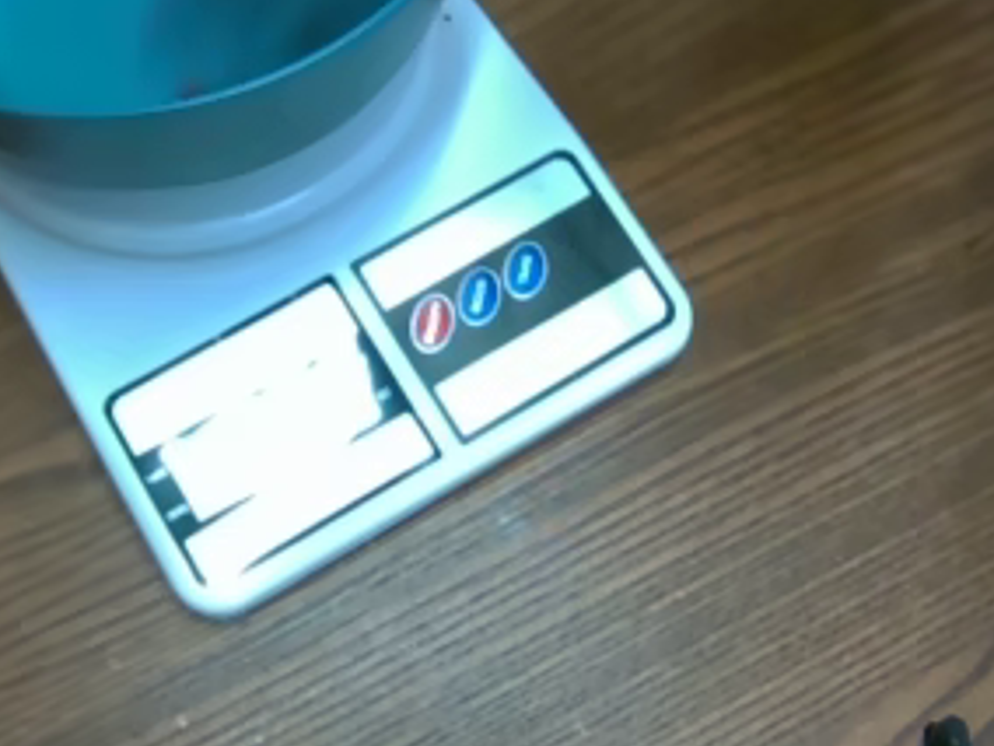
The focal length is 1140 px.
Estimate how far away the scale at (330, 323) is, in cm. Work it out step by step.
Real size ≈ 15.1 cm
Edges: (61, 381), (554, 107)
Apparent size = sqrt((554 - 61)^2 + (381 - 107)^2) = 564 px
Depth = focal length * real size / apparent size = 1140 * 15.1 / 564 = 30.5 cm
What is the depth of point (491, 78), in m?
0.314
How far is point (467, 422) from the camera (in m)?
0.289
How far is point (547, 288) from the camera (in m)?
0.298
